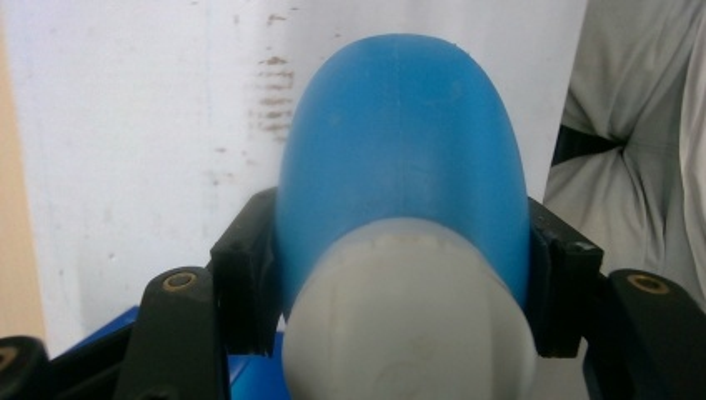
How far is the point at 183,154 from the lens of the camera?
33.6 cm

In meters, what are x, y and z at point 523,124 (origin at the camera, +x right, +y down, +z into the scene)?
(0.140, -0.061, 0.292)

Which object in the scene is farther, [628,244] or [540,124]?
[628,244]

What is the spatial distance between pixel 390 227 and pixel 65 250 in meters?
0.440

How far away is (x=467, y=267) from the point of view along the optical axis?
0.064 m

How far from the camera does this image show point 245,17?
0.300 m

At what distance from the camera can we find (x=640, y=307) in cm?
6.3

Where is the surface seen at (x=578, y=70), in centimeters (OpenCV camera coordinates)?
(24.8, -14.1, 39.1)

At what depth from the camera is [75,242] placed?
37.4 centimetres

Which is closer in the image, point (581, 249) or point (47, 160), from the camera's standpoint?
point (581, 249)

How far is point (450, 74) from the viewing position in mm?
87

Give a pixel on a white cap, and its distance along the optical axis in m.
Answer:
(408, 325), 0.058 m

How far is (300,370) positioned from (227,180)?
298 mm

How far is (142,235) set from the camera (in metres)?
0.361

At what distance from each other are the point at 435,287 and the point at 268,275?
40 millimetres

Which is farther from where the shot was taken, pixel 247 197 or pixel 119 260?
pixel 119 260

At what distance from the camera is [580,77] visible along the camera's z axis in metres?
0.393

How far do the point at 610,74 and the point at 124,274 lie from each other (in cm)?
55.6
